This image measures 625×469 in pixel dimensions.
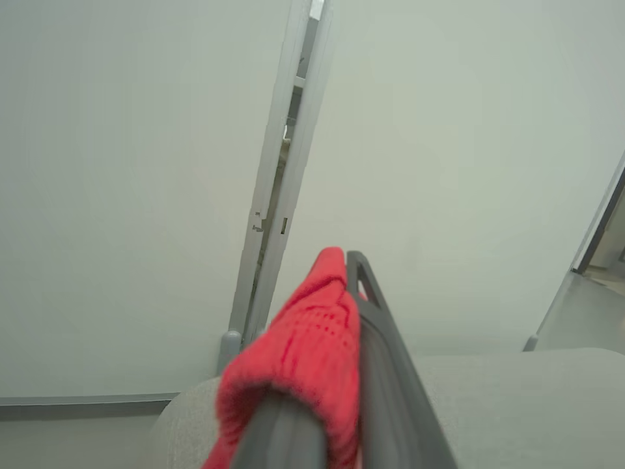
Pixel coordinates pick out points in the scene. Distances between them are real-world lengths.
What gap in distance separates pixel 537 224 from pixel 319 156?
652mm

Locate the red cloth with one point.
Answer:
[308, 352]

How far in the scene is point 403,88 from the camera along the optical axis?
0.626 meters

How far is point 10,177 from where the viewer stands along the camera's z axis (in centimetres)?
51.4

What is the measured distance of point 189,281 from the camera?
2.093 feet

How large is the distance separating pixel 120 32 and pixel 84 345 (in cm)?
55.1

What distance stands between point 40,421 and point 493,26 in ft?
3.975

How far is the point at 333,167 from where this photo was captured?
0.643m

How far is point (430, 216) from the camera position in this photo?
73.5cm

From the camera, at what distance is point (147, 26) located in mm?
505

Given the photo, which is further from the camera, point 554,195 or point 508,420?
point 554,195

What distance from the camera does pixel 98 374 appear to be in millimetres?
642

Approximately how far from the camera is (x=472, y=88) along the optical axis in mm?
660

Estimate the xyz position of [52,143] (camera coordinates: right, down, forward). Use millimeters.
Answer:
(-403, -140, 518)

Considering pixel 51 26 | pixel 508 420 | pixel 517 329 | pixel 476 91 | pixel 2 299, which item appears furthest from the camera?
pixel 517 329

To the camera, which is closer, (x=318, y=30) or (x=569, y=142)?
(x=318, y=30)

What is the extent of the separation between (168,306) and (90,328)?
0.146m

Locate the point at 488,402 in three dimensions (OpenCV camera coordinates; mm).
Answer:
(250, 238, 413)
